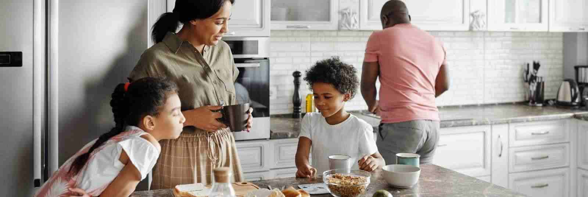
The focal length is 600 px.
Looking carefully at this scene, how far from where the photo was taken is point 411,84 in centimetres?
283

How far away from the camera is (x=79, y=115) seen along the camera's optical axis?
279 centimetres

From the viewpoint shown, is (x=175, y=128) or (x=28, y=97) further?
(x=28, y=97)

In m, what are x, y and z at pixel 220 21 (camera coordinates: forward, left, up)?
(2.17, 0.26, 0.28)

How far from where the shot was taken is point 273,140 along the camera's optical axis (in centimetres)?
340

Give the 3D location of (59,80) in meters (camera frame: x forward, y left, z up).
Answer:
(2.73, 1.06, 0.08)

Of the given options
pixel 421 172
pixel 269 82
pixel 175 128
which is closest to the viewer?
pixel 175 128

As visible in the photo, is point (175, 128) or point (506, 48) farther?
point (506, 48)

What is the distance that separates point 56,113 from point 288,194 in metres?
1.47

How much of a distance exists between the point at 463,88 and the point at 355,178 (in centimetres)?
289

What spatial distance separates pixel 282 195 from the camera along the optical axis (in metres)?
1.65

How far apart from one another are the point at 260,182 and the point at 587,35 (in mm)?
3683

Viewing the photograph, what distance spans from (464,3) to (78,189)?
3048 millimetres

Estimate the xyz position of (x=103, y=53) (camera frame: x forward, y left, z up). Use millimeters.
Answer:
(2797, 882, 206)

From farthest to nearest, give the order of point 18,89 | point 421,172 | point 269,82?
point 269,82 → point 18,89 → point 421,172

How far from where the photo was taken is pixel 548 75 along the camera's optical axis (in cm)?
480

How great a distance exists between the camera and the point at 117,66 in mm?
2840

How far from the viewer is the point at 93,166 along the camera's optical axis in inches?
62.6

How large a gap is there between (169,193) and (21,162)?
1.20 m

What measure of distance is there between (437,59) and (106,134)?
1733 millimetres

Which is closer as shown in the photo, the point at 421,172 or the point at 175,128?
the point at 175,128

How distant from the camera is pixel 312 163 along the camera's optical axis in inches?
96.3

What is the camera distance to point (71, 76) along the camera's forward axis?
108 inches
